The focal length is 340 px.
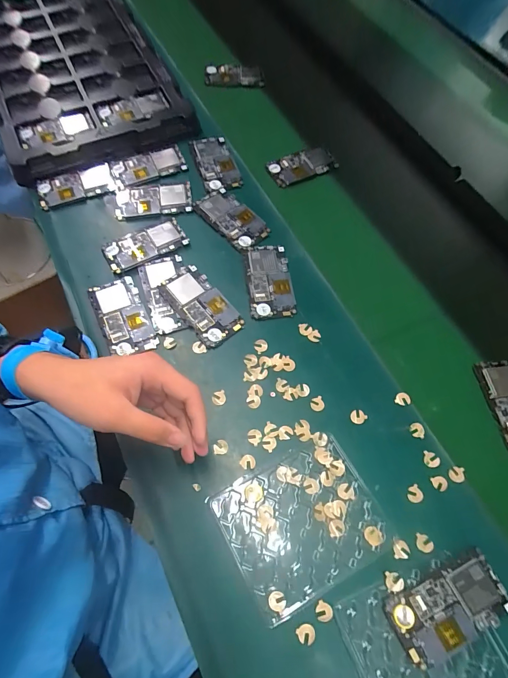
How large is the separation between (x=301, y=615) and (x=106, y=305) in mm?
453

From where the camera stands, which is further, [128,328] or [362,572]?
[128,328]

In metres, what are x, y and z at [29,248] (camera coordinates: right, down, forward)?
(-0.885, -0.341, 1.339)

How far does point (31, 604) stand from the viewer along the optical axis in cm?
24.1

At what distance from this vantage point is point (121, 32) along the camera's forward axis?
2.583 feet

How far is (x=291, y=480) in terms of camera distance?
38.0 cm

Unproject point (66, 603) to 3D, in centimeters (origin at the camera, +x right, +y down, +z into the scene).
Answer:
(-17.9, 25.4, 27.8)

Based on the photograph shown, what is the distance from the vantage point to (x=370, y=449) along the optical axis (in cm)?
40.7

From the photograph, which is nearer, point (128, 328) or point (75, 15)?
point (128, 328)

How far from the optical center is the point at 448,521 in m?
0.369

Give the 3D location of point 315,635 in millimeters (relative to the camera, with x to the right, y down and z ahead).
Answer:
(63, 305, 307)

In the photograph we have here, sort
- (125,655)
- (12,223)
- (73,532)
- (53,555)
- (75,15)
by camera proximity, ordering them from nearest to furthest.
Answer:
(53,555), (73,532), (125,655), (75,15), (12,223)

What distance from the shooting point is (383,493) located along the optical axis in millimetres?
382

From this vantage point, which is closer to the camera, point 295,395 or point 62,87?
point 295,395

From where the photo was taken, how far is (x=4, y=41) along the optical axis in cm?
76.4

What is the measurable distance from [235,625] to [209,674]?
49 mm

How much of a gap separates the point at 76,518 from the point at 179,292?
318 millimetres

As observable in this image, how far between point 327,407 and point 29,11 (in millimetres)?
1032

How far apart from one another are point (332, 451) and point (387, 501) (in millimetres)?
84

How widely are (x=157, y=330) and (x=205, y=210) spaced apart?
228 mm

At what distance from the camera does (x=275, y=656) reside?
0.295m

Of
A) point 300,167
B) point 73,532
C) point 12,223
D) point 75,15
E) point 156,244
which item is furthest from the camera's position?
point 12,223

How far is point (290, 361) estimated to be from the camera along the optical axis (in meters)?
0.457
